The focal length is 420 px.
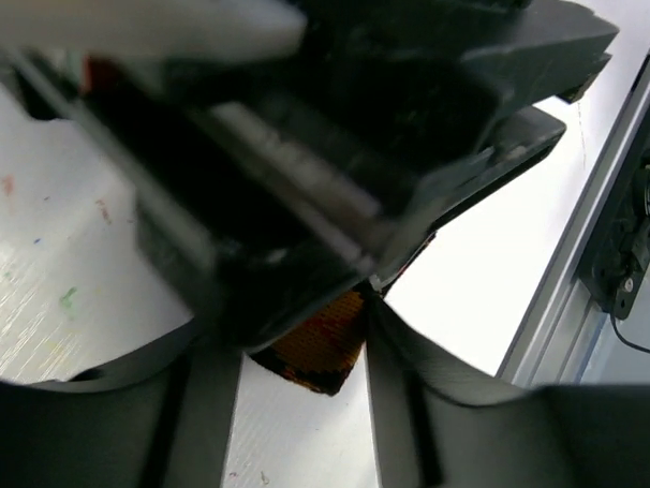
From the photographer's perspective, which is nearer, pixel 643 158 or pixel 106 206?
pixel 106 206

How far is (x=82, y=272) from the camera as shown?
137 millimetres

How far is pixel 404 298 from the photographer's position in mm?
211

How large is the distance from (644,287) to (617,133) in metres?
0.129

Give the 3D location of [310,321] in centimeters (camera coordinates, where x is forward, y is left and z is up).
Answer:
(12.7, 0.4, -2.3)

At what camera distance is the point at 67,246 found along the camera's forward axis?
5.30 inches

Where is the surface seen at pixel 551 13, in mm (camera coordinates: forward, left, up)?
(64, -35, 35)

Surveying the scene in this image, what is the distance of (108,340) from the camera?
5.59 inches

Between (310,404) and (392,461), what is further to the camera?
(310,404)

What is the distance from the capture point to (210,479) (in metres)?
0.102

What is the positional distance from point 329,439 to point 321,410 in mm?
16

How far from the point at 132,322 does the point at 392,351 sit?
98mm

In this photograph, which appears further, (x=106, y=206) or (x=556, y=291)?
(x=556, y=291)

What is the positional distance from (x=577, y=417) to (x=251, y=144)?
1.44 inches

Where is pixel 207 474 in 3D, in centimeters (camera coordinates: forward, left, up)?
(9.8, 2.8, -5.5)

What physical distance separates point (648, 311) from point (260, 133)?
417mm

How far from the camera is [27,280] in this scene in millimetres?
129

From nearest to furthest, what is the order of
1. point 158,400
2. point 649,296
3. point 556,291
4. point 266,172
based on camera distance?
1. point 266,172
2. point 158,400
3. point 556,291
4. point 649,296

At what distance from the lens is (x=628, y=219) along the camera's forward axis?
12.09 inches

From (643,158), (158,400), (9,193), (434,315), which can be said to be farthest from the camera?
(643,158)

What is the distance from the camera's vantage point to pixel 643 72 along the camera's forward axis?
13.38 inches

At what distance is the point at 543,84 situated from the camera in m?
0.063

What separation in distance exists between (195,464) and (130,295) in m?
0.074
